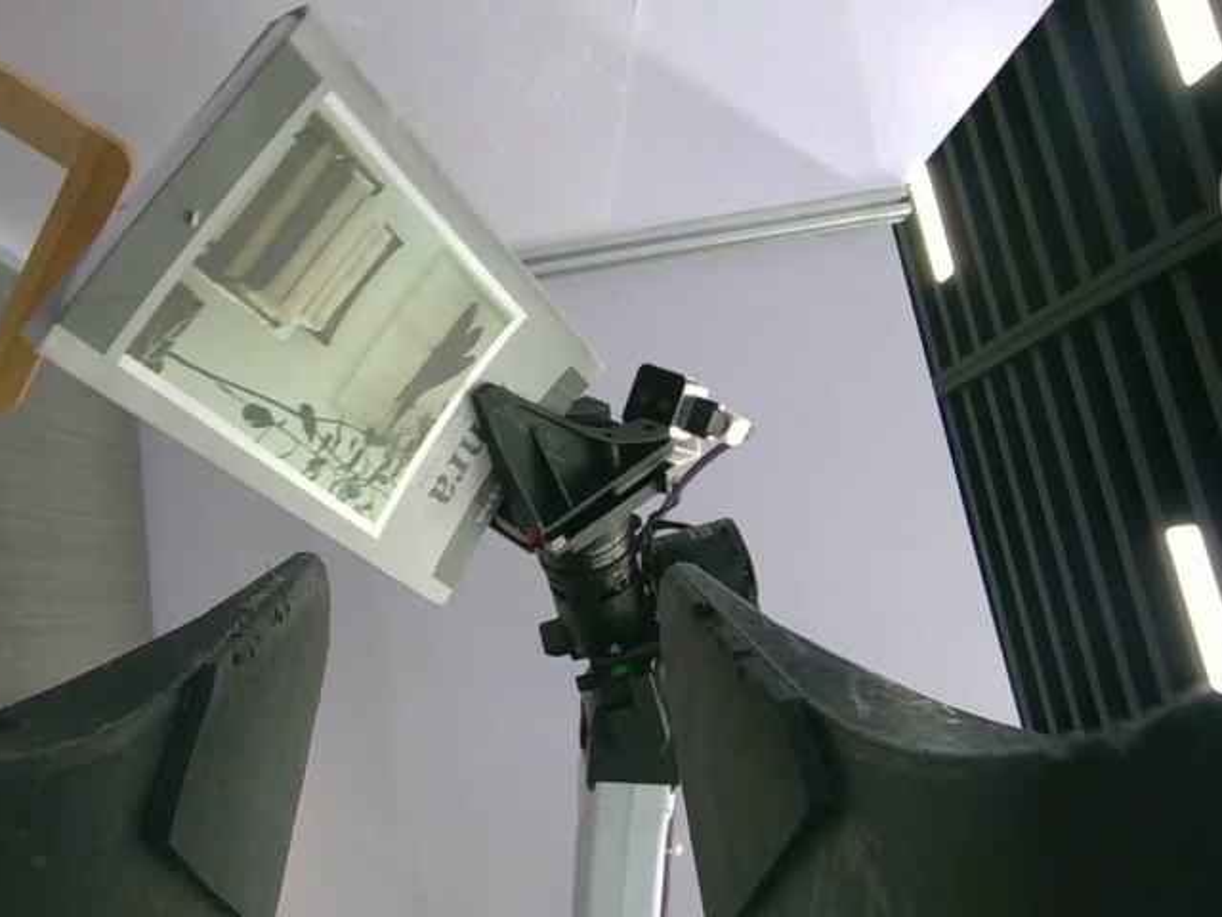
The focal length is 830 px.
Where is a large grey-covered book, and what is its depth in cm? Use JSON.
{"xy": [293, 304], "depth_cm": 32.5}
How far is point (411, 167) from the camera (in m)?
0.337
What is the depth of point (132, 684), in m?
0.083
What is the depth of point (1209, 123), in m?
1.737
